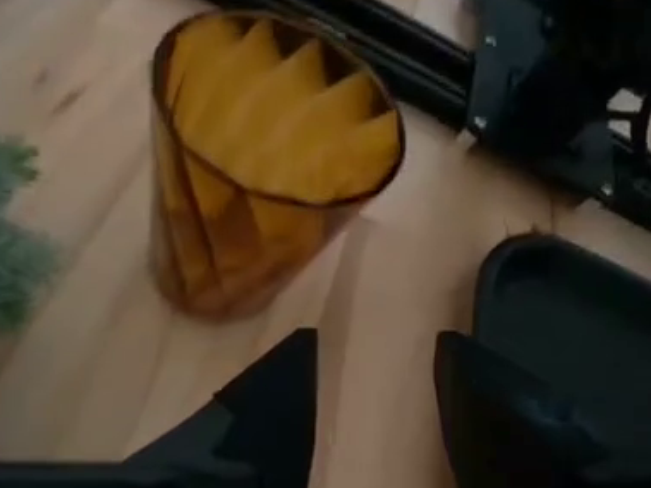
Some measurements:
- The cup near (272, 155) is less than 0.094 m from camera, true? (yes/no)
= No.
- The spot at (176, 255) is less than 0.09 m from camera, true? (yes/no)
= No.
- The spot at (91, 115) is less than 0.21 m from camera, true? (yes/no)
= No.
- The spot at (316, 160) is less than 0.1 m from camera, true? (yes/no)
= No.
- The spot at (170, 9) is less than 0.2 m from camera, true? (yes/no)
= No.
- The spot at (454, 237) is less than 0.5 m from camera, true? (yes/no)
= Yes.
